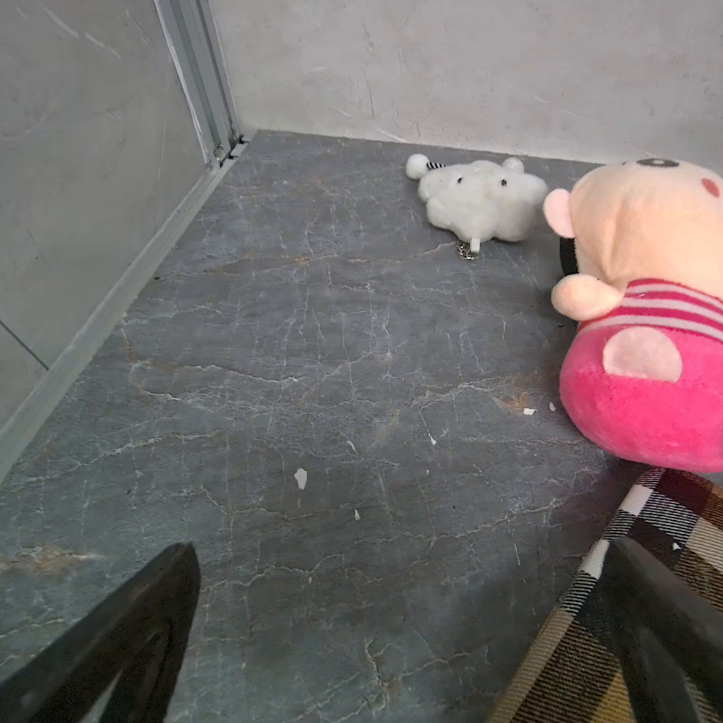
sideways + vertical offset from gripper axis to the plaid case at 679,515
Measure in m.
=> 0.116 m right; 0.050 m down
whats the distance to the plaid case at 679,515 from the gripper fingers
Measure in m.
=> 0.140 m
